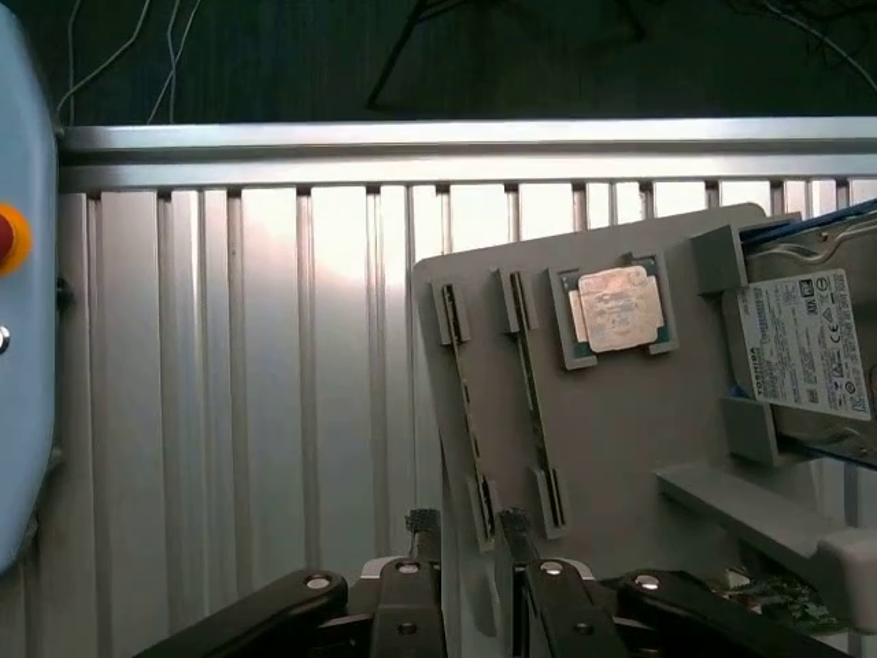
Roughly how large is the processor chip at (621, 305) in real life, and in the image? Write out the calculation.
Real size ~ 4.3 cm
Edge pixels: (614, 268), (629, 347)
Size in the image = sqrt((629 - 614)**2 + (347 - 268)**2) = 80 px
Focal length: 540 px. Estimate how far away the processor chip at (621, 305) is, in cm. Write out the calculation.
Distance = focal length * real size / size in the image = 540 * 4.3 / 80 = 29.0 cm
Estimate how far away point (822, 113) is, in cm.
118.9
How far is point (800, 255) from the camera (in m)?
0.235
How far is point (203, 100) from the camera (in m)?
1.129
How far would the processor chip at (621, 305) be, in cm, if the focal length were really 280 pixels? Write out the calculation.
Distance = focal length * real size / size in the image = 280 * 4.3 / 80 = 15.1 cm
